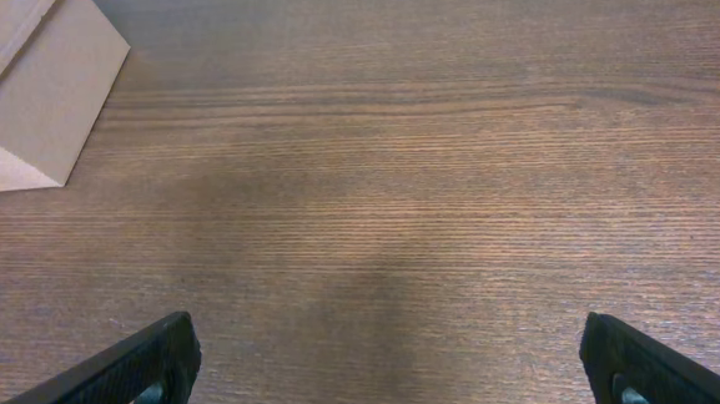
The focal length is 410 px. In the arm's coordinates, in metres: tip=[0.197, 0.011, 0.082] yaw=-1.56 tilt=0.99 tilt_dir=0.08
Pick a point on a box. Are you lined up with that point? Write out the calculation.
Box: at (63, 52)
Where the gripper would land, going straight down: (418, 381)
Gap right in the picture ≈ -0.221 m
Gap up in the picture ≈ 0.188 m
Picture right, in the arm's axes = (cos(yaw), sin(yaw)) = (cos(-1.56), sin(-1.56)) = (0.011, -1.000)
Picture up, in the arm's axes = (-sin(yaw), cos(yaw)) = (1.000, 0.011)
Move = gap right × picture right + gap up × picture up = -0.221 × (0.011, -1.000) + 0.188 × (1.000, 0.011) = (0.186, 0.223) m
Goal = tip + move = (0.197, 0.011) + (0.186, 0.223) = (0.383, 0.234) m
Distance to move = √(0.186² + 0.223²) = 0.290 m
Lined up (within 0.02 m)? 0.290 ≥ 0.02, so no
